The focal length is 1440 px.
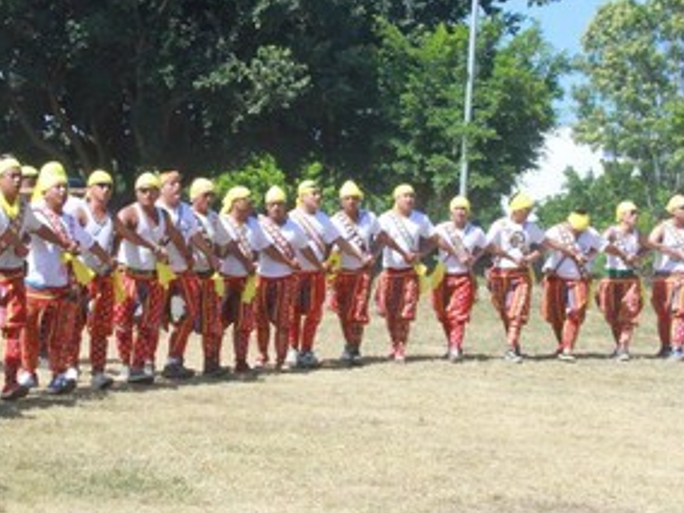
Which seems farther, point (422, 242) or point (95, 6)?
point (95, 6)

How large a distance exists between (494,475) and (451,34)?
1991 centimetres

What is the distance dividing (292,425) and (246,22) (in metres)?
14.8

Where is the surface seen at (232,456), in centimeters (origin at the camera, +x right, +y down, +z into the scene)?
(-66, 120, 862)

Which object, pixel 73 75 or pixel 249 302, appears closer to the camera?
pixel 249 302

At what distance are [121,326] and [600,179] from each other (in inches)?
804

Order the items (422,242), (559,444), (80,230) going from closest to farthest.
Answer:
1. (559,444)
2. (80,230)
3. (422,242)

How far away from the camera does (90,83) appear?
25163 millimetres

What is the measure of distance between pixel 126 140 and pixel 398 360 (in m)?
14.4

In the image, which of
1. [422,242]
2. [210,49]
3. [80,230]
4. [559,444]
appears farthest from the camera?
[210,49]

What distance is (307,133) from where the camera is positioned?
26353 millimetres

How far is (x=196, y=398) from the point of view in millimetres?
11177

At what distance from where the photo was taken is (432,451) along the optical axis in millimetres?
9059

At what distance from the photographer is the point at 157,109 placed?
25123mm

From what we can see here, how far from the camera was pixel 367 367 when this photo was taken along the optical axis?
13725mm

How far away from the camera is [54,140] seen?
2692cm

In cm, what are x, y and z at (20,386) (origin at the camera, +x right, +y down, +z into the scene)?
(-238, 96, 1054)

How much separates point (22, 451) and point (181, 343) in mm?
3959

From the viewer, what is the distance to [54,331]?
35.9ft

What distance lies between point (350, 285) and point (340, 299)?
170 mm

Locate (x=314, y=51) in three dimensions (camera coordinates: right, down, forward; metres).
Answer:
(-0.48, -3.51, 24.58)

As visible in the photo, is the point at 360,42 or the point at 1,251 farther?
the point at 360,42

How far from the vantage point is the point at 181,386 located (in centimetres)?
1193
